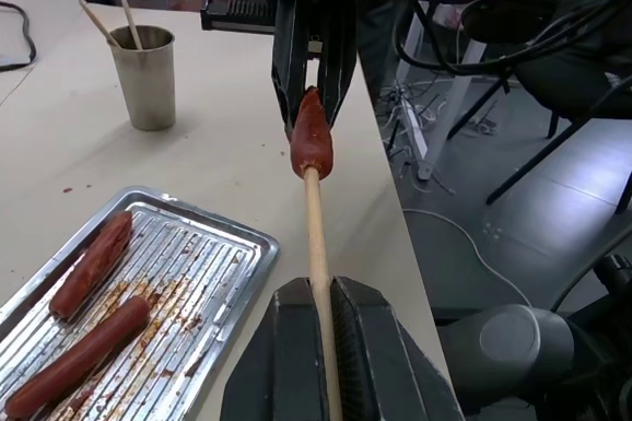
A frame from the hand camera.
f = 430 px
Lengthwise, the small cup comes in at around 3.8 inches.
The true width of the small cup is 2.0 inches.
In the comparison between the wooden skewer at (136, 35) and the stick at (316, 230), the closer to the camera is the stick.
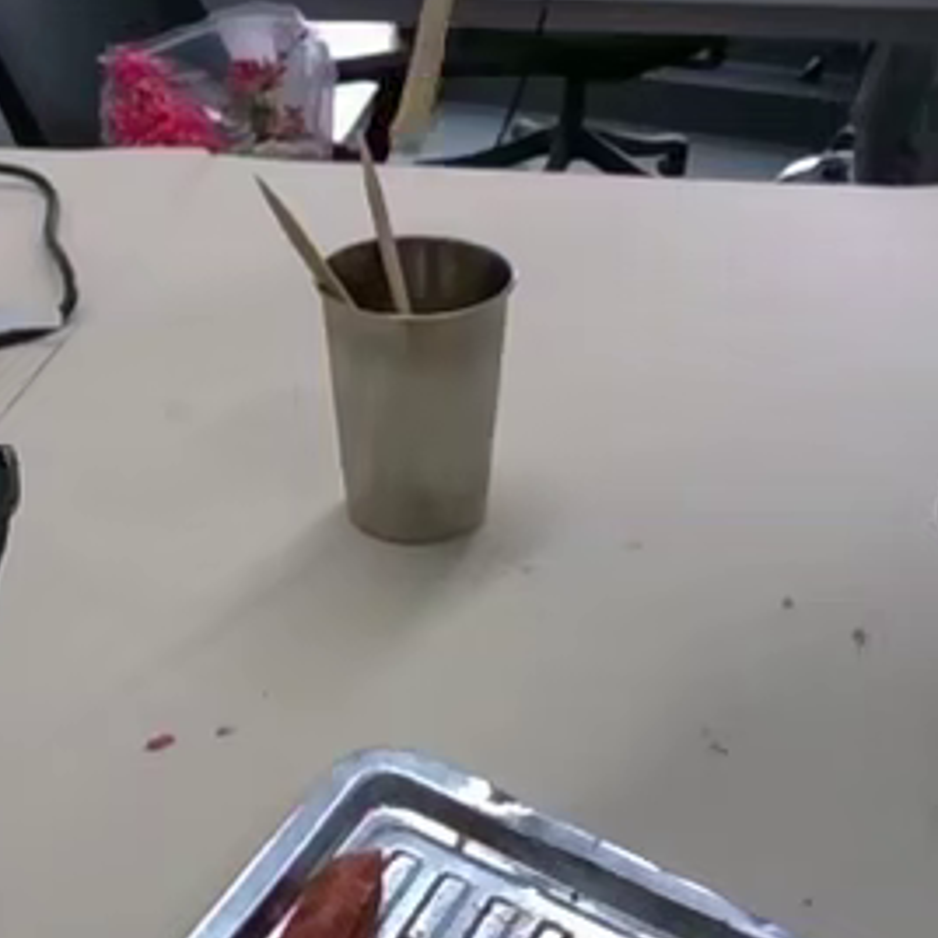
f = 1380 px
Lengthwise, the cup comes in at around 3.9 inches.
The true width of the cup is 2.0 inches.
